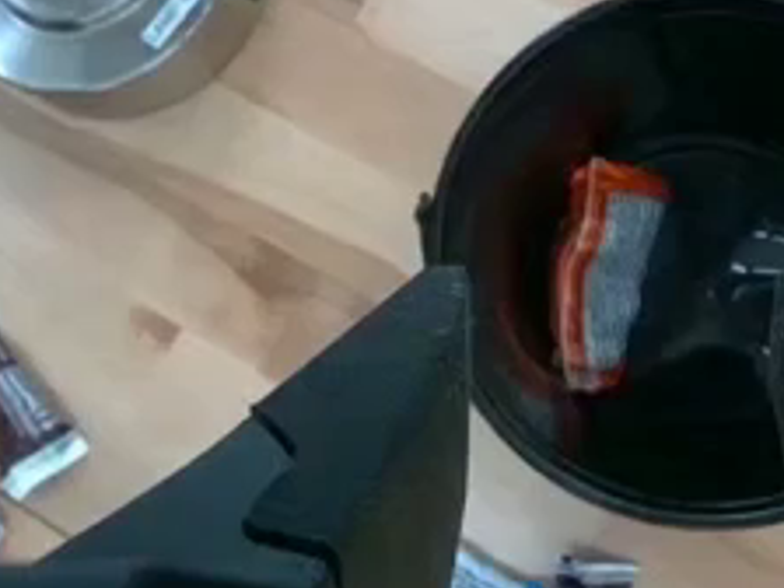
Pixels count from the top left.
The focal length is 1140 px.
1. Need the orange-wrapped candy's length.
Around 8.1 centimeters.
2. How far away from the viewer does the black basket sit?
Around 41.4 centimeters.
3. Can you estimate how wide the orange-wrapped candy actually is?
Around 3.3 centimeters.
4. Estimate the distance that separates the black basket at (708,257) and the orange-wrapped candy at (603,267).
Around 4.1 centimeters.
